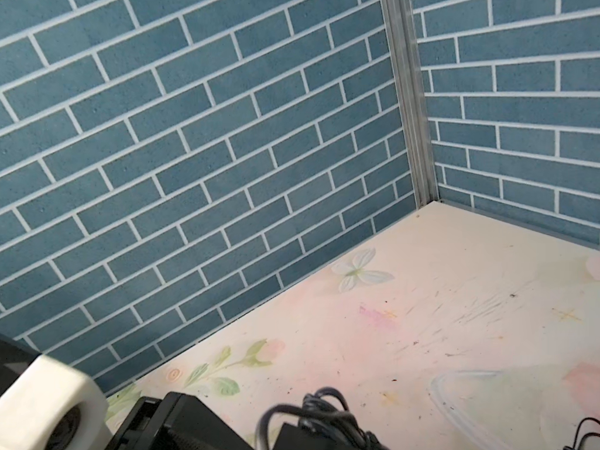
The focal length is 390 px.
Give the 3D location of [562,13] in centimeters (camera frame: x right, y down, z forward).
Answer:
(29.7, -22.2, 50.8)

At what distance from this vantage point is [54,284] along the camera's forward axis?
1.867ft

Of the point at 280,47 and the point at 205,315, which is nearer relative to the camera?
the point at 280,47

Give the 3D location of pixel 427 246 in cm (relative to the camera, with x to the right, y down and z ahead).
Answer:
(20.4, 3.8, 66.4)

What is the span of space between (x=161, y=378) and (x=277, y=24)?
1.768ft

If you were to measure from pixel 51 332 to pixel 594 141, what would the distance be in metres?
0.796

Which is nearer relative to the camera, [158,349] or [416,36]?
[158,349]

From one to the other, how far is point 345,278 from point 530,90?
0.349 m

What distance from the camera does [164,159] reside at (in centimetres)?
60.1

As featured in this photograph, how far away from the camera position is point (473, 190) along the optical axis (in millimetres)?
748

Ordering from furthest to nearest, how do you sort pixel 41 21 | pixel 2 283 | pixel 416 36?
pixel 416 36, pixel 2 283, pixel 41 21

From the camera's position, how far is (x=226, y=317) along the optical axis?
718 millimetres

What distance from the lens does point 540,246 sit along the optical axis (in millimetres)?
580

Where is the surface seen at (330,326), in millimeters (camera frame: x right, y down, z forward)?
(43, 141, 567)

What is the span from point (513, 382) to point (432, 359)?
84 millimetres

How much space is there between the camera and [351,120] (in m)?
0.734

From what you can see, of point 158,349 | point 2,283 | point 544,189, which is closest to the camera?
point 2,283

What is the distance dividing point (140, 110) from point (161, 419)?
0.488 metres

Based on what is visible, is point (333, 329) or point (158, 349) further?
point (158, 349)

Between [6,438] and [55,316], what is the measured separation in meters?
0.570

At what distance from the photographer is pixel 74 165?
54.8 cm

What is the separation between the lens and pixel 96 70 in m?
0.536

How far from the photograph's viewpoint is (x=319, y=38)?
67.0 centimetres
